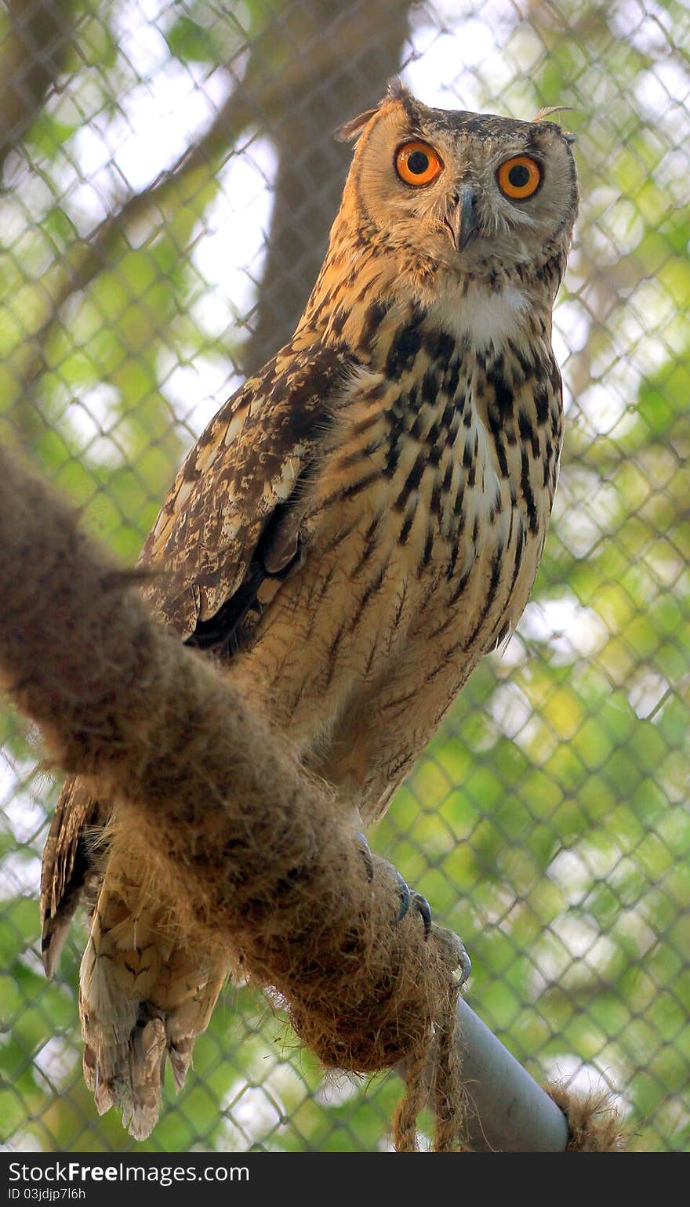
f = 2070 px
If you measured from the camera, would point [13, 516] or point [357, 575] be closer?
Answer:
Pretty sure it's point [13, 516].
How far from the camera would you say point [341, 363] is (centimeters)?
Answer:
93.3 centimeters, roughly.
I want to know how far the owl is from the camera. Answer in centimeters.
Answer:
Close to 89.0 centimeters.
Where along the depth axis is point [398, 395], counting from the camera (centimeters)?
Answer:
Its depth is about 91.2 centimeters.
how far away is the owl at pixel [347, 523] from point [357, 575]
Answer in centimeters.
Answer:
They're about 2.3 centimeters apart.
Measure how far point [398, 395] and point [13, 516] are from each other. Answer in centimeters.
Answer:
It comes to 33.8 centimeters.
